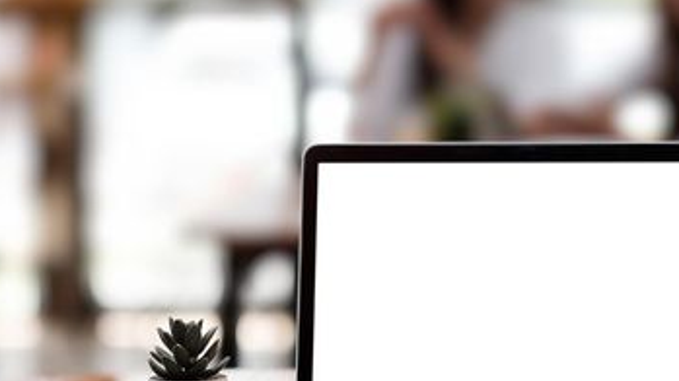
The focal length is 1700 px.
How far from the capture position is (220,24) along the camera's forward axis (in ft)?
17.1

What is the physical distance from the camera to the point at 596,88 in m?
4.94

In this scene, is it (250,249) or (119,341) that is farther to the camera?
(119,341)

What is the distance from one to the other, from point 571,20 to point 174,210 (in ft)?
4.40

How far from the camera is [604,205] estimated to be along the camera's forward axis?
4.58ft

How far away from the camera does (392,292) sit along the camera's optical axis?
1.42m

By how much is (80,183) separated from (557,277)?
13.3 ft

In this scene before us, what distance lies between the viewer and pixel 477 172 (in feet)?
4.65

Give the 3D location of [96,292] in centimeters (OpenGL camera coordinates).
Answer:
(-75, -32, -534)

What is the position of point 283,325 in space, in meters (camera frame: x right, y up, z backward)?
(-0.17, -0.41, -5.24)

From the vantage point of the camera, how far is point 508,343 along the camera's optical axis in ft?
4.57

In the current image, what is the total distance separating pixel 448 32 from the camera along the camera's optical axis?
4.89 meters

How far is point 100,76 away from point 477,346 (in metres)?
4.01

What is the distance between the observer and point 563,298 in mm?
1393

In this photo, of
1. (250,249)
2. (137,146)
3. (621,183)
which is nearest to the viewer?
(621,183)

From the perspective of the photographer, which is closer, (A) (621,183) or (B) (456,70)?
(A) (621,183)

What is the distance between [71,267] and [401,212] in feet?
13.2

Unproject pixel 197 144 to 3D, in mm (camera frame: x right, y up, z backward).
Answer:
(-432, 139, -5227)

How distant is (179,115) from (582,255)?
391cm

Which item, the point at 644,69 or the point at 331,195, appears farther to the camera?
the point at 644,69

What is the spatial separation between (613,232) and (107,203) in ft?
13.2

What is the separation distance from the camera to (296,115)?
16.9ft

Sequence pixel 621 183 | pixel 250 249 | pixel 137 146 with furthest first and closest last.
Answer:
pixel 137 146 > pixel 250 249 > pixel 621 183
